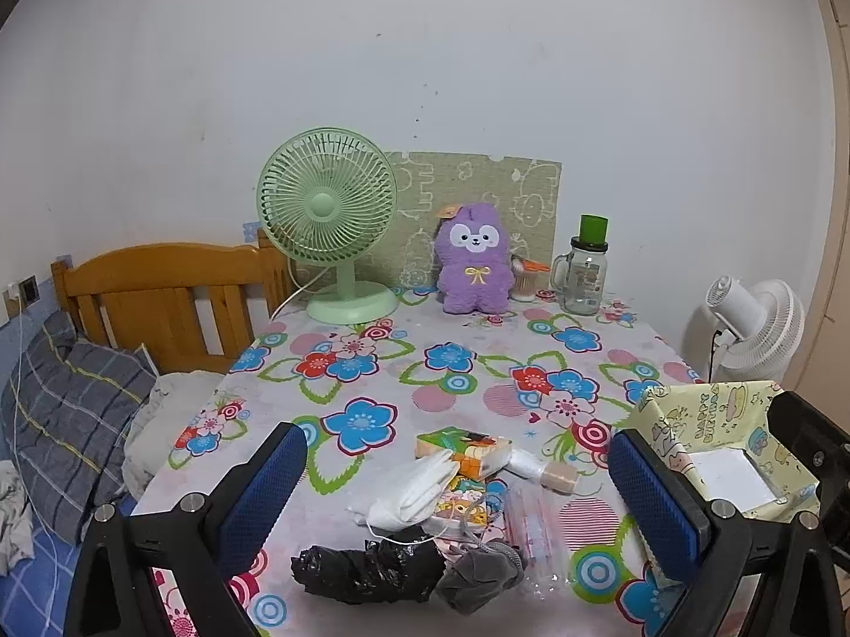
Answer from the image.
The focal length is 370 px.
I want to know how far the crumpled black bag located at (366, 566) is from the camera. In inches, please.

8.1

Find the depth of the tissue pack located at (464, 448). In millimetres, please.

295

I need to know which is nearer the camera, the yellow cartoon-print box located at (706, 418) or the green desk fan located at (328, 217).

yellow cartoon-print box

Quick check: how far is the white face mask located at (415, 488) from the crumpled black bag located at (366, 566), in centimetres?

7.0

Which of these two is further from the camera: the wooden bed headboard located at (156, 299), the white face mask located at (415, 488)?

wooden bed headboard

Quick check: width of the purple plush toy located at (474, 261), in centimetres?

14.0

